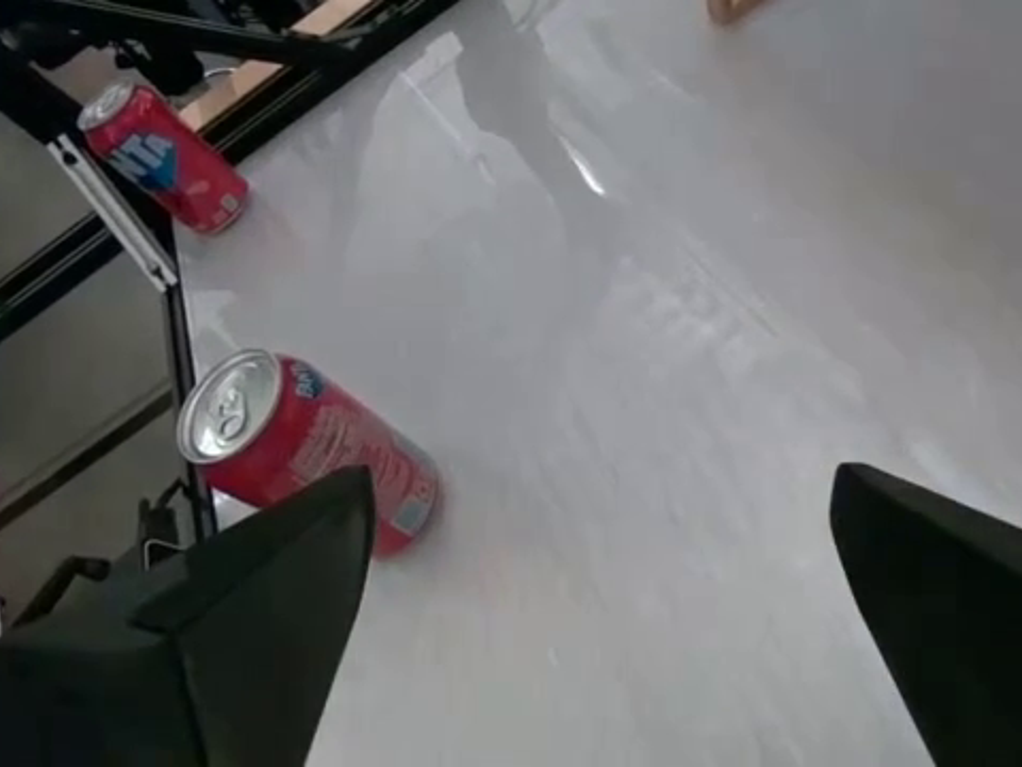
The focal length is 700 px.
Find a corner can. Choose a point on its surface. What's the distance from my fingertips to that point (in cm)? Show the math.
Where the fingertips would meet: pixel (612, 501), depth ≈ 10.9 cm
Corner can: pixel (165, 158), depth ≈ 54.8 cm
Forward = object depth - fingertip depth = 54.8 - 10.9 = 43.9 cm
Right of the fingertips ≈ -31.2 cm
Down from the fingertips ≈ -19.6 cm
Distance = sqrt(forward^2 + right^2 + down^2) = sqrt(43.9^2 + (-31.2)^2 + (-19.6)^2) = 57.3 cm
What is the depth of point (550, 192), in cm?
46.4
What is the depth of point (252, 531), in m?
0.079
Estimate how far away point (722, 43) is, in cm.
46.7
